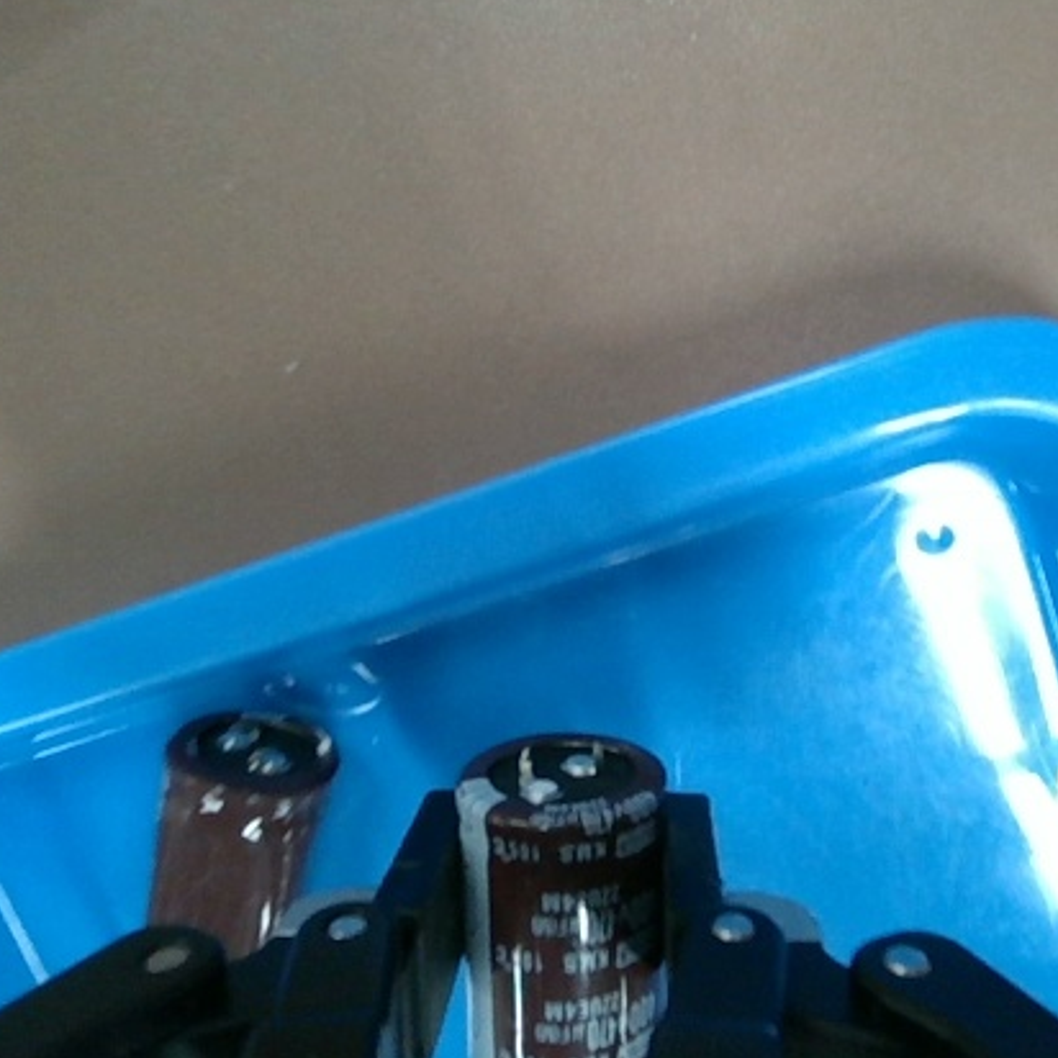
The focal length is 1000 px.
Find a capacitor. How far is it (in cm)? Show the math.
Location: (245, 787)
Edge pixels: (162, 804), (306, 850)
Apparent span = sqrt((306 - 162)**2 + (850 - 804)**2) = 151 px
Actual span ~ 2.5 cm
Distance from the camera = focal length * actual span / apparent span = 1000 * 2.5 / 151 = 16.6 cm
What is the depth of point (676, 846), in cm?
14.2
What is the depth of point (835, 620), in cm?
17.8
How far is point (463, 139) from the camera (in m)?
0.168
